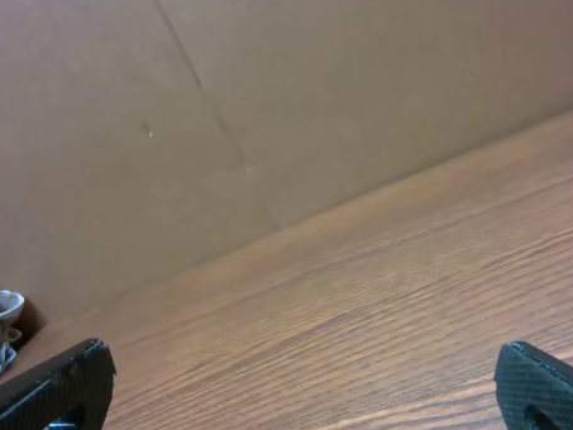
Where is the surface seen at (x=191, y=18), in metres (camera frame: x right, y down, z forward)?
(-0.119, -0.249, 0.520)

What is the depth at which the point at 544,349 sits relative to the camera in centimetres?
27.4

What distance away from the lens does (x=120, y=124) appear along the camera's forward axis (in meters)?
0.58

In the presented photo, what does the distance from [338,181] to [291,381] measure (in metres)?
0.33

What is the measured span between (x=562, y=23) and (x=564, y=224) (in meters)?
0.32

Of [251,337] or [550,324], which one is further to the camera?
[251,337]

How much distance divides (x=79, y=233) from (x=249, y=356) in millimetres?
404

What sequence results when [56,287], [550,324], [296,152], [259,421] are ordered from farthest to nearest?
[56,287] → [296,152] → [259,421] → [550,324]

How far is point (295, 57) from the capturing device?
54.0cm

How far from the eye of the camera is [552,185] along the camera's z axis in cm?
42.9

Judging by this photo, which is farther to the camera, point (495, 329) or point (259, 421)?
point (259, 421)

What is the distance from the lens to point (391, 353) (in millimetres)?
335

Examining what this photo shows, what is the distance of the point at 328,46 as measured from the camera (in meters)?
0.53

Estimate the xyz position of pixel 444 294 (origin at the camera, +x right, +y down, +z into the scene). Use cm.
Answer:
(14.3, 7.1, 36.4)

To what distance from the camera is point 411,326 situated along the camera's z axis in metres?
0.35

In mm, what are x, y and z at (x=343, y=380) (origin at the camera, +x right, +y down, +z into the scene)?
(47, 135, 335)

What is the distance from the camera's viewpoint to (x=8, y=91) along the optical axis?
0.56m

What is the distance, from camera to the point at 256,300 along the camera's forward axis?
505 millimetres

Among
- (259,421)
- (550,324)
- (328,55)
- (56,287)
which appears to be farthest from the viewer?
(56,287)

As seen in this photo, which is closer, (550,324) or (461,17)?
(550,324)

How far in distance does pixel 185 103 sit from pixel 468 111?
39.8 centimetres

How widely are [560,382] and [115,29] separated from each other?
59.1 cm

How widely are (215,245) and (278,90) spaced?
0.27 metres
